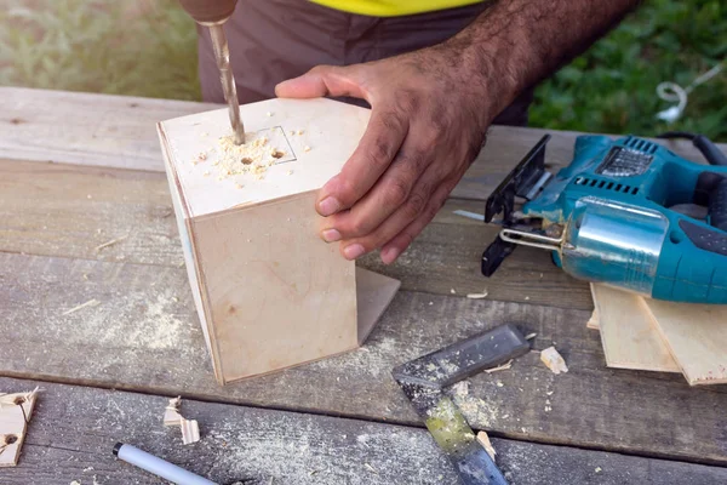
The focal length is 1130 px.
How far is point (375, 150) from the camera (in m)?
0.81
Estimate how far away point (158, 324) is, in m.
0.89
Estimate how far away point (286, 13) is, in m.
1.09
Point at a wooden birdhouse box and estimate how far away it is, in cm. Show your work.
Position in the image: (269, 234)
Edge pixels: (245, 106), (291, 365)
Size in the image = sqrt((291 - 245)^2 + (365 - 106)^2) = 263 px
Physical size: about 19.1 cm
Distance = focal length * physical size / size in the image = 1130 * 19.1 / 263 = 82.1 cm
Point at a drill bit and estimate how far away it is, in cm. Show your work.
Position in the image: (227, 79)
Edge pixels: (215, 23), (241, 143)
Size in the image = sqrt((241 - 215)^2 + (143 - 23)^2) = 123 px
Physical size: about 8.8 cm
Distance = focal length * physical size / size in the image = 1130 * 8.8 / 123 = 80.8 cm
